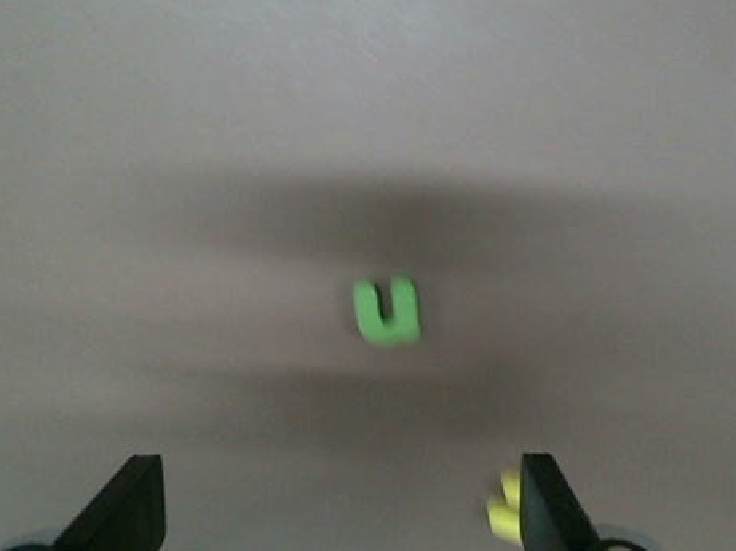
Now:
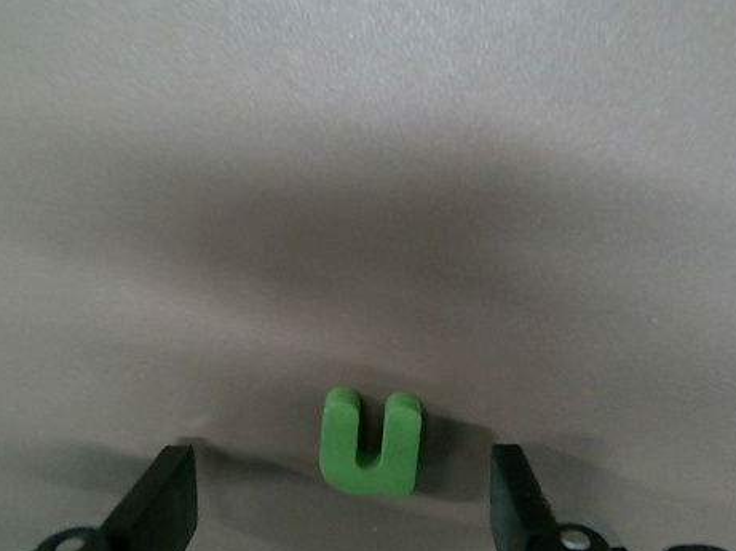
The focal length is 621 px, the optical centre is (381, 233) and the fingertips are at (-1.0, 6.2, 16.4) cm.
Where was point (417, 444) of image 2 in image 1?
[415, 305]
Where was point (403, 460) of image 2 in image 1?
[409, 318]
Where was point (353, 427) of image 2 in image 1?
[374, 303]
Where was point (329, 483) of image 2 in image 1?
[367, 336]
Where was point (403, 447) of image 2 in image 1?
[408, 312]
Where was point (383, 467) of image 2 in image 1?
[399, 326]
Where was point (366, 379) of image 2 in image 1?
[377, 272]
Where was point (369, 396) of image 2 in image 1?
[381, 283]
